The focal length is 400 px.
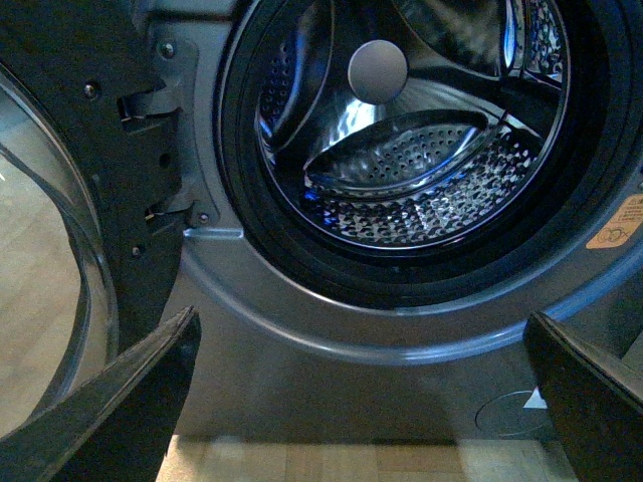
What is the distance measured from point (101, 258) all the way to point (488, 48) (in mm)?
733

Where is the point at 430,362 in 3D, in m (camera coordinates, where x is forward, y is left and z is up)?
(0.471, -0.129, -0.136)

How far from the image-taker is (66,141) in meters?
0.230

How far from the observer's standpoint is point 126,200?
28.4cm

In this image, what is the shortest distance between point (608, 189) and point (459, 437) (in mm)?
394

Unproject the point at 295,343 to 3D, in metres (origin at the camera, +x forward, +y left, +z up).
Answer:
(0.459, 0.029, -0.111)

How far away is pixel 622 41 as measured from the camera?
0.309m

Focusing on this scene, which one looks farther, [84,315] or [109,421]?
[84,315]

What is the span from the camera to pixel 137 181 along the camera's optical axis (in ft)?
0.951

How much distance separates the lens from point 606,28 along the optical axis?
1.005ft

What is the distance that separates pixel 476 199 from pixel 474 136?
0.174 m

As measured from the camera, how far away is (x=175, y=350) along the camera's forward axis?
0.274ft

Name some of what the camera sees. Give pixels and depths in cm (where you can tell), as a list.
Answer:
- machine (302, 332): 46.1 cm
- open door (60, 222)
- wooden floor (342, 461): 58.5 cm

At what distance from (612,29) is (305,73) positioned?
499mm

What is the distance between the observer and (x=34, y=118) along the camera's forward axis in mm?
206

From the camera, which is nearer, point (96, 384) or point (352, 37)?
point (96, 384)

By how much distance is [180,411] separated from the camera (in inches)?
3.55

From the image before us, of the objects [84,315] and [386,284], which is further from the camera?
[386,284]
